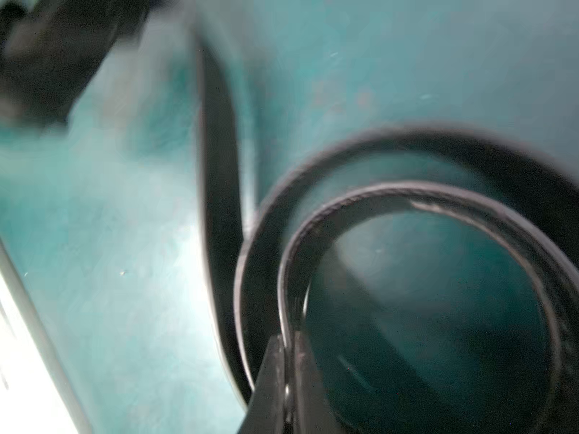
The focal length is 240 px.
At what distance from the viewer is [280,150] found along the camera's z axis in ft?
0.459

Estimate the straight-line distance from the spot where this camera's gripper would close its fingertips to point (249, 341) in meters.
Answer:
0.028

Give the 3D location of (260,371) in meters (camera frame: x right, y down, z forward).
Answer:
(-0.009, 0.045, 0.076)

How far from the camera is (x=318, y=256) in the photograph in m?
0.125

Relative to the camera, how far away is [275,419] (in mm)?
62

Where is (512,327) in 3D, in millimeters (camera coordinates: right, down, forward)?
(90, 41, 103)

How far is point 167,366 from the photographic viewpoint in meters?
0.150

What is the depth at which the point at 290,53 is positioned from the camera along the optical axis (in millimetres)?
142

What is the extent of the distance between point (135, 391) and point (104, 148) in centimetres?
16.1

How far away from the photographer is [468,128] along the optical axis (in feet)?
0.382

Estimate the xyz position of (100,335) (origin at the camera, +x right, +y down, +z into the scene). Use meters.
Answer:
(-0.134, 0.078, 0.167)

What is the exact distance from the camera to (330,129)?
133 millimetres

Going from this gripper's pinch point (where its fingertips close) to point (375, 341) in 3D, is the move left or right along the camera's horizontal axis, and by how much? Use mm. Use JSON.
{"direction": "right", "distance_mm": 43}

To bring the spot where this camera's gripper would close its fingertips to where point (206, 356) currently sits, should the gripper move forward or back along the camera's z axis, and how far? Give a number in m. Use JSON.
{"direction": "forward", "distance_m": 0.048}

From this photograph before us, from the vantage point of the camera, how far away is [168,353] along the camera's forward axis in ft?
0.494

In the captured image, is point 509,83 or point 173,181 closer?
point 509,83

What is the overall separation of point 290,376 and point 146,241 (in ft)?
0.438

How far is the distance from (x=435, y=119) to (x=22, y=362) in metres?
0.325

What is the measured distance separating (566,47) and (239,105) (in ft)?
0.509

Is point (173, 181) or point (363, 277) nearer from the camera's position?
point (363, 277)

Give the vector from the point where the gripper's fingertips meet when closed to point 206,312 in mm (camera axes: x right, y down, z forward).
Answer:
(-46, 4, 50)

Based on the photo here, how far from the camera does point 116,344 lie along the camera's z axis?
16.2 centimetres

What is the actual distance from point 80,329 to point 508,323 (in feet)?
0.837

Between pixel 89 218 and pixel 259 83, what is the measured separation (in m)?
0.157

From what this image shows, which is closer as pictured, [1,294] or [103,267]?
[103,267]

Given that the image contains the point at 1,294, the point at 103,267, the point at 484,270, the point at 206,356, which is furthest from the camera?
the point at 1,294

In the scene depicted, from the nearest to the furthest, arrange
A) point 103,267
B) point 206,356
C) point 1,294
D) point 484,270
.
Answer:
point 484,270 → point 206,356 → point 103,267 → point 1,294
